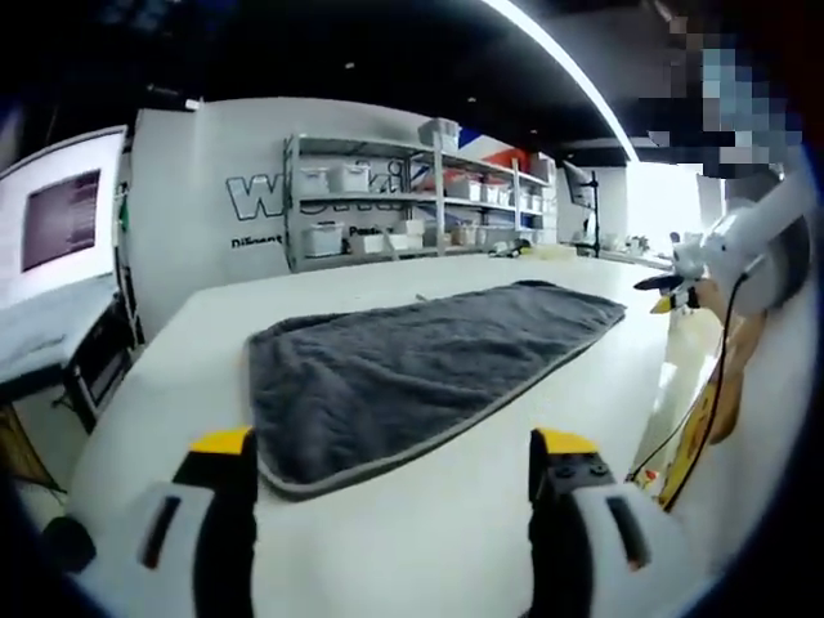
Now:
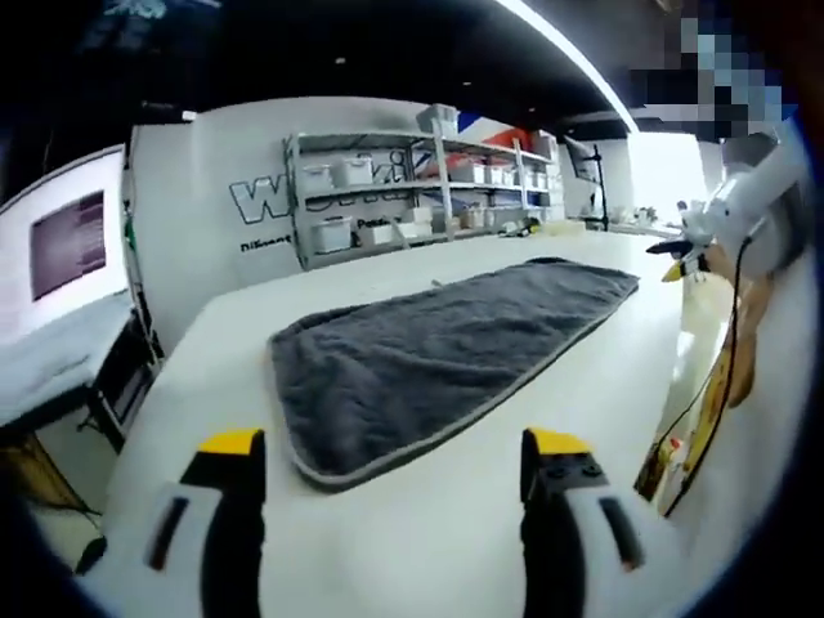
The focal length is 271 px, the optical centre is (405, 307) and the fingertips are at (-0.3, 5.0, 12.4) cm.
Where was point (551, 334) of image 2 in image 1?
[532, 359]
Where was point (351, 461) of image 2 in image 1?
[314, 471]
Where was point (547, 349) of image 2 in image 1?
[527, 374]
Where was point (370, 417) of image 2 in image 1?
[338, 429]
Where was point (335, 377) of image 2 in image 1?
[306, 386]
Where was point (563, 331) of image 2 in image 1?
[544, 357]
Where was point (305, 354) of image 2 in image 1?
[282, 358]
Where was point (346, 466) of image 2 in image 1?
[310, 476]
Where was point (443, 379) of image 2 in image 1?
[417, 396]
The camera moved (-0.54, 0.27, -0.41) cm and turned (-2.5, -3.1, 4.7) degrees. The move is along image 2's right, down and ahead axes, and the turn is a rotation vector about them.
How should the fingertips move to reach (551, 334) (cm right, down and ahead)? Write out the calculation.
Match in image 1: (532, 359)
Lens distortion: too large to triangulate
Estimated depth ≈ 29.1 cm
Right of the camera ≈ 17.5 cm
Down from the camera ≈ 3.2 cm
From the fingertips = (right, down, depth) − fingertips = (17.5, 3.2, 29.1) − (-0.3, 5.0, 12.4) = (17.8, -1.8, 16.7) cm
Between the fingers? no
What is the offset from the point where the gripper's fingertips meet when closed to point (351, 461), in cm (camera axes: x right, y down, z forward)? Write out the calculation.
Match in image 1: (314, 471)
Lens distortion: too large to triangulate
Estimated depth ≈ 16.7 cm
Right of the camera ≈ -3.9 cm
Down from the camera ≈ 10.9 cm
From the fingertips = (right, down, depth) − fingertips = (-3.9, 10.9, 16.7) − (-0.3, 5.0, 12.4) = (-3.6, 5.9, 4.3) cm
Between the fingers? no
